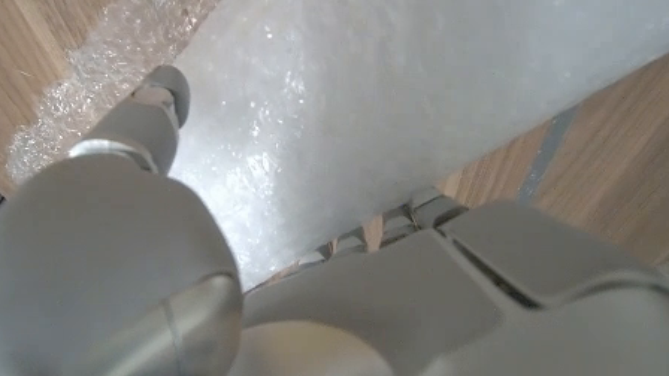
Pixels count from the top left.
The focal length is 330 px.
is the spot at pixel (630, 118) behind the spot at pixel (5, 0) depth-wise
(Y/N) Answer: Y
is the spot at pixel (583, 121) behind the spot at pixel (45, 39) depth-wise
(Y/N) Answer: Y
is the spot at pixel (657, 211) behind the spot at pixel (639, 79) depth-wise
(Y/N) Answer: Y
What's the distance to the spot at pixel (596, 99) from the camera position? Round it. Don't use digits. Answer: thirty centimetres
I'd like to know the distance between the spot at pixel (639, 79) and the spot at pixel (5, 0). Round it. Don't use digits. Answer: forty-four centimetres
